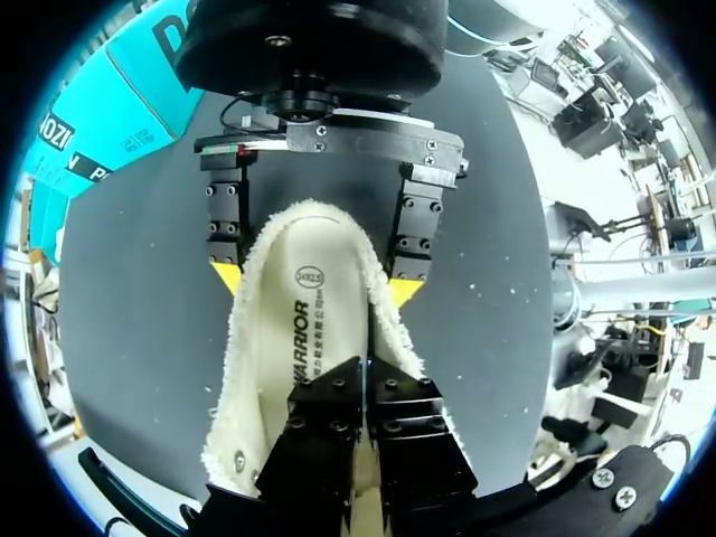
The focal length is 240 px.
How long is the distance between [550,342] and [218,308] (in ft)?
0.992

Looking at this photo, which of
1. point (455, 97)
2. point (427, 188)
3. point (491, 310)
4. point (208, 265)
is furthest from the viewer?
point (455, 97)

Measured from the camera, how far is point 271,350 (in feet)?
0.404

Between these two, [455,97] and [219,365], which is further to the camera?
[455,97]

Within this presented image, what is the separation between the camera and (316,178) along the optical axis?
0.166 metres

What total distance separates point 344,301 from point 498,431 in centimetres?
19.9

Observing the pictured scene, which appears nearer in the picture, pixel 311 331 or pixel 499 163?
pixel 311 331

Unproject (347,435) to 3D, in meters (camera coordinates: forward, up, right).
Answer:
(0.062, -0.050, -0.005)

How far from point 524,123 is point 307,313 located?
1.915 metres

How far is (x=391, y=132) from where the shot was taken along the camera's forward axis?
0.274 feet

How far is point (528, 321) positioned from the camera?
6.99 inches

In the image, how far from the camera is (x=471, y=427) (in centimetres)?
16.1

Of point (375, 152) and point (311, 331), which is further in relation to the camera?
point (311, 331)

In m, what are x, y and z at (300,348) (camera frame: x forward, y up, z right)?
(0.125, -0.041, -0.036)

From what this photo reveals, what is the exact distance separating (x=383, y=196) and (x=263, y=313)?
0.117 meters

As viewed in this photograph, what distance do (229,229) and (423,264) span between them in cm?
10.4

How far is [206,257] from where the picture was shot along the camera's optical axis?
150 mm

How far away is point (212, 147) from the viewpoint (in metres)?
0.087

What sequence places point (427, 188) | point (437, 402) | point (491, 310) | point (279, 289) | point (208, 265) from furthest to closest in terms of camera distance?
point (491, 310)
point (208, 265)
point (279, 289)
point (427, 188)
point (437, 402)

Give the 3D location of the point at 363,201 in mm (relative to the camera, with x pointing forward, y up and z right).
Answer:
(168, 54, -1)

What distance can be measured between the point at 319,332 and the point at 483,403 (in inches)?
6.13

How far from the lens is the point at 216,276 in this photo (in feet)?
0.490

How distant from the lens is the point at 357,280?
124 millimetres
